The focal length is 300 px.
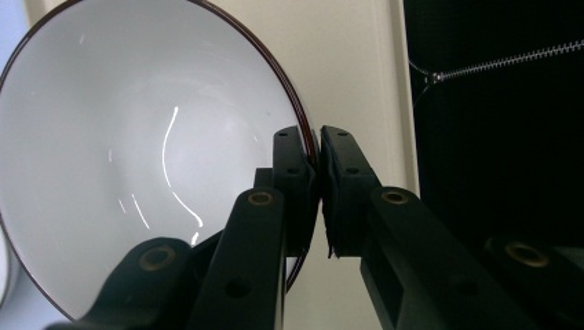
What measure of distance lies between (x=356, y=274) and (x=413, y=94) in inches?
5.89

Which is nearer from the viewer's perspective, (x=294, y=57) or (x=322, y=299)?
(x=294, y=57)

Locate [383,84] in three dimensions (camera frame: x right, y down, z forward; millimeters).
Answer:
(69, -59, 221)

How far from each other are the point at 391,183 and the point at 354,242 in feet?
0.525

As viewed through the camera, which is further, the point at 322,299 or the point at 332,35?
the point at 322,299

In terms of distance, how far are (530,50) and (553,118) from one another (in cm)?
5.3

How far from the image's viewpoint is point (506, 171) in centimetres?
22.7

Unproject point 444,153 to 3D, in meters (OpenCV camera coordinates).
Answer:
(0.118, -0.008, 0.228)

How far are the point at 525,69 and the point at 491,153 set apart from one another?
0.064 metres

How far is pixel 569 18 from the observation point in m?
0.205

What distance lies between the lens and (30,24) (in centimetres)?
21.5

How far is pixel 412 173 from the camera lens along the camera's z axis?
0.226 metres

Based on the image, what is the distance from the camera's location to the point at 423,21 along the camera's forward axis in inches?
8.51

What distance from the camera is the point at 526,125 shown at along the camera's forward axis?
0.721 feet

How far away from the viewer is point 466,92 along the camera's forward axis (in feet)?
0.726

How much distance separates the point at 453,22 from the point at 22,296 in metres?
0.417

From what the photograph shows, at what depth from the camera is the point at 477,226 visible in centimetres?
23.6

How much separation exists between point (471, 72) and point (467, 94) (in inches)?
0.63

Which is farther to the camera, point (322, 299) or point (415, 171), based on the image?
point (322, 299)

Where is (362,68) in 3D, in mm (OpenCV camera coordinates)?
(54, -71, 221)

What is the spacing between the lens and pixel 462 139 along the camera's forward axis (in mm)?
226
